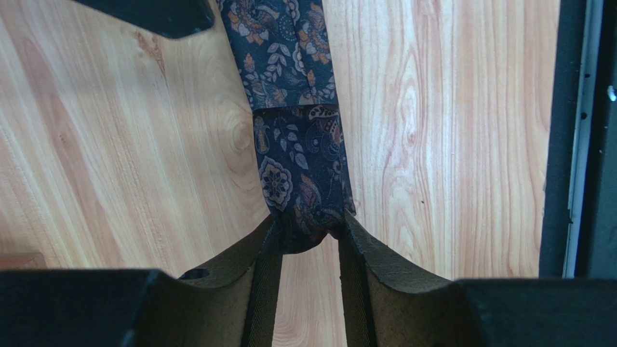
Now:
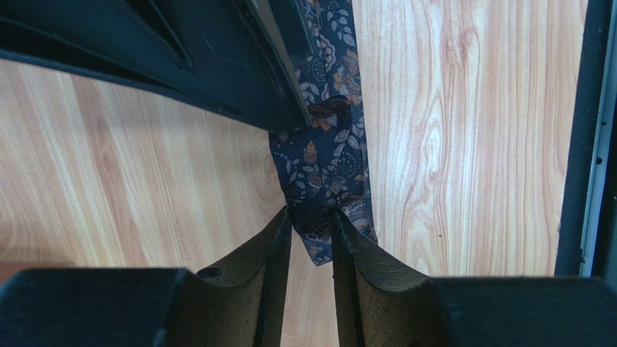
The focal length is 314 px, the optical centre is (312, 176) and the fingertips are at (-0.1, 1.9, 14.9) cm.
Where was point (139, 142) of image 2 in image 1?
[98, 118]
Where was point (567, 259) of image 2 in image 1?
[554, 220]
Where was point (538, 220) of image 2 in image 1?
[522, 180]
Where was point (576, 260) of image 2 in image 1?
[564, 222]
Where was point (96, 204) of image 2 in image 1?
[58, 187]
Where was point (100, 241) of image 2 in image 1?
[66, 228]
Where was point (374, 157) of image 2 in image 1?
[348, 121]
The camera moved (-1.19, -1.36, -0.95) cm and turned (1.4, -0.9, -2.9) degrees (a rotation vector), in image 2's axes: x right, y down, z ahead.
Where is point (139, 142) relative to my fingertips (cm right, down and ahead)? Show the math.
In image 1: (98, 118)
Lens distortion: small
Corrected for the turn = (98, 118) rotated by (-1.4, 0.9, 2.9) degrees = (109, 116)
Shift in x = 109 - 139 = -30 px
Pixels from centre = 109 - 312 = -203 px
Depth = (focal length * move right - pixels from centre * move ahead) / shift = (314 * (-1.19) - (-203) * (-0.95)) / (-30) = (-373.66 - 192.85) / (-30) = -566.51 / (-30) = 18.9 cm
Right of the camera = (x - centre x) * depth / focal length = (139 - 312) * 18.9 / 314 = -10.4 cm
Down from the camera = (y - centre y) * depth / focal length = (142 - 176) * 18.9 / 314 = -2.0 cm
Offset = (right, down, depth) - fingertips = (-10.4, -2.0, 18.9) - (-0.1, 1.9, 14.9) = (-10.3, -3.9, 4.0) cm
Would the fingertips close on that exact spot? no
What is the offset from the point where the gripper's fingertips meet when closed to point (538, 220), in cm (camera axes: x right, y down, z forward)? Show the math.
In image 1: (522, 180)
Lens distortion: small
Corrected for the turn = (522, 180) rotated by (-1.4, 0.9, 2.9) degrees = (529, 199)
Shift in y = 199 - 220 = -21 px
Pixels from centre = 199 - 176 = 23 px
Depth = (focal length * move down - pixels from centre * move ahead) / shift = (314 * (-1.36) - 23 * (-0.95)) / (-21) = (-427.04 - (-21.85)) / (-21) = -405.19 / (-21) = 19.3 cm
Right of the camera = (x - centre x) * depth / focal length = (538 - 312) * 19.3 / 314 = 13.9 cm
Down from the camera = (y - centre y) * depth / focal length = (220 - 176) * 19.3 / 314 = 2.7 cm
Offset = (right, down, depth) - fingertips = (13.9, 2.7, 19.3) - (-0.1, 1.9, 14.9) = (14.0, 0.8, 4.4) cm
Would the fingertips close on that exact spot? no
